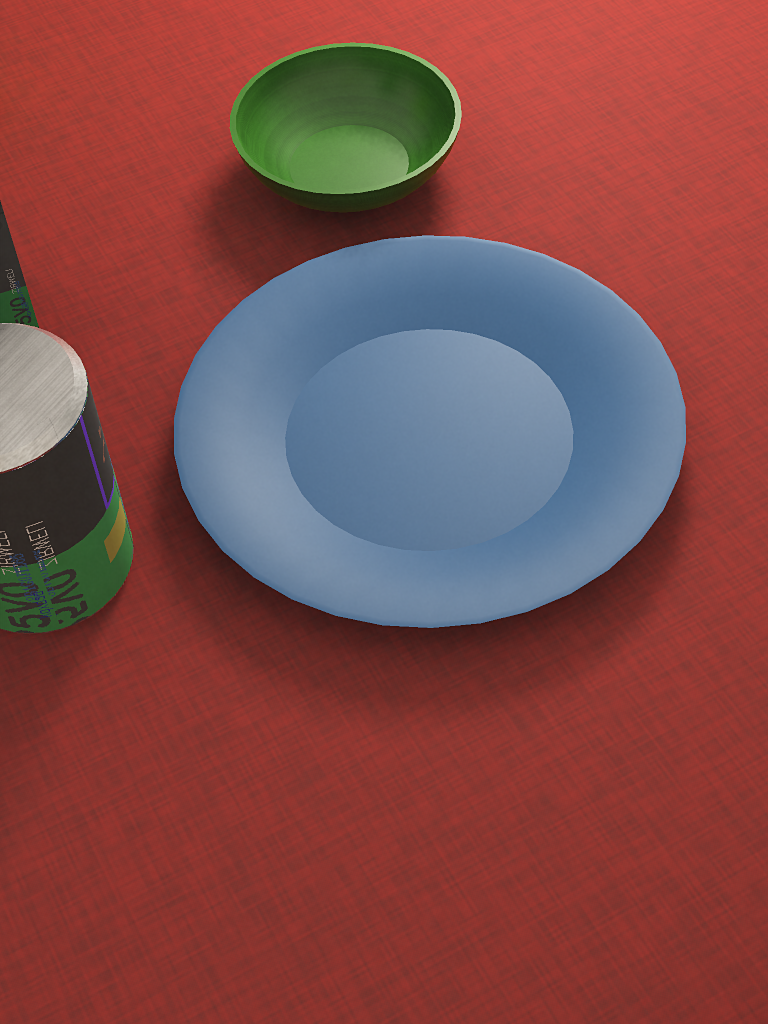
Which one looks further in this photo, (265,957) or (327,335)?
(327,335)

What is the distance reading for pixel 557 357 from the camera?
726 mm

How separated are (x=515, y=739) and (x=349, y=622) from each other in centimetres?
8.4

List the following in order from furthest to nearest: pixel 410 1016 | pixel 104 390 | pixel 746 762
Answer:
pixel 104 390 > pixel 746 762 > pixel 410 1016

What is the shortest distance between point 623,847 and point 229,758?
151 millimetres

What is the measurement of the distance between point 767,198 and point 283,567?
0.32 metres

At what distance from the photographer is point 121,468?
70.8 cm

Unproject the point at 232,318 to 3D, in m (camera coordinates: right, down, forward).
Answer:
(-0.068, -0.087, 0.735)

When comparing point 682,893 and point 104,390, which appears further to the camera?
point 104,390

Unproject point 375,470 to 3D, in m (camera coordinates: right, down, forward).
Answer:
(-0.004, -0.018, 0.696)

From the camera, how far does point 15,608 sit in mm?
638

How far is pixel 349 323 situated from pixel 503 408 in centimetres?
8.5

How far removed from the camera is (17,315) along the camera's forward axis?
2.286ft

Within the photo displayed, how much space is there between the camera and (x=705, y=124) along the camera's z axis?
0.83 metres

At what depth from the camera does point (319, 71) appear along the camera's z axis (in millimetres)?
828

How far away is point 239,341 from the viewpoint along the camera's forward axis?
730 millimetres

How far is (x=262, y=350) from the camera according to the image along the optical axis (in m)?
0.73
